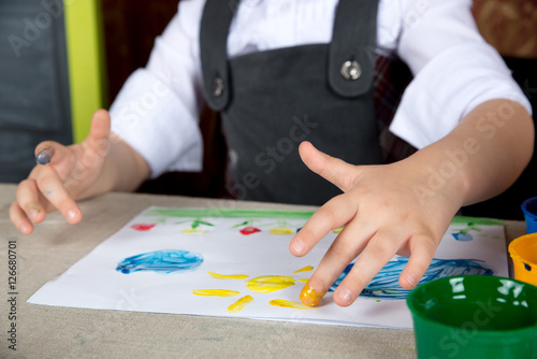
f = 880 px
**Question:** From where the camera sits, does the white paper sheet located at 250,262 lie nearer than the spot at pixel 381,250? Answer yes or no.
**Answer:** no

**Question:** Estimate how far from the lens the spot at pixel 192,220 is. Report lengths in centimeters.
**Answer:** approx. 62.9 centimeters

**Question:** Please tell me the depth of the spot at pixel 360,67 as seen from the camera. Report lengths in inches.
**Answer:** approx. 28.7 inches

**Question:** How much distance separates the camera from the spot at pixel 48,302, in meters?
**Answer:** approx. 0.504 meters

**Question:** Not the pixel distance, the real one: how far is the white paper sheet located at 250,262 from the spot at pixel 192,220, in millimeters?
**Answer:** approx. 96 millimeters

